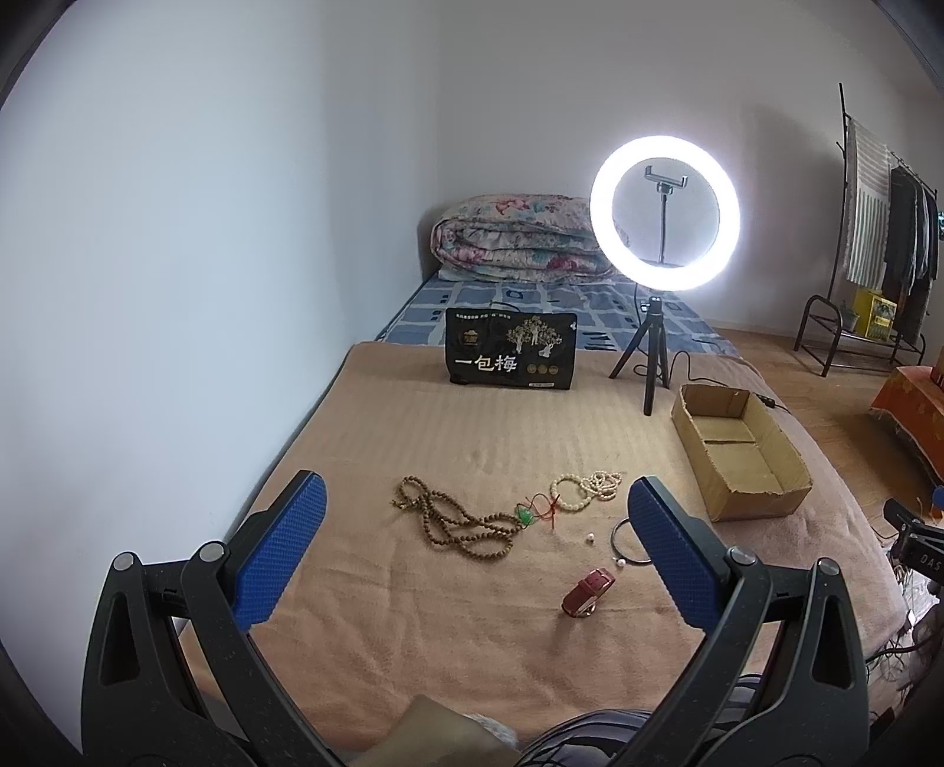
Question: The black printed bag less wide than 8 cm?
a: No
b: Yes
Answer: a

Question: Which one is closer up, the black printed bag or the tripod?
a: the black printed bag
b: the tripod
Answer: b

Question: How do the empty cardboard box and the red watch compare, which is closer to the camera?
a: the red watch
b: the empty cardboard box
Answer: a

Question: Let me know the length of the black printed bag.
a: 6.1 cm
b: 23.8 cm
c: 3.1 cm
d: 12.0 cm
Answer: b

Question: I want to know how far the red watch located at (587, 590) is from the black printed bag located at (511, 357).
a: 69.2 cm
b: 108.2 cm
c: 169.4 cm
d: 44.2 cm
Answer: d

Question: Distance of the empty cardboard box located at (741, 449) relative to the tripod located at (664, 213)?
a: 25.3 cm
b: 41.0 cm
Answer: b

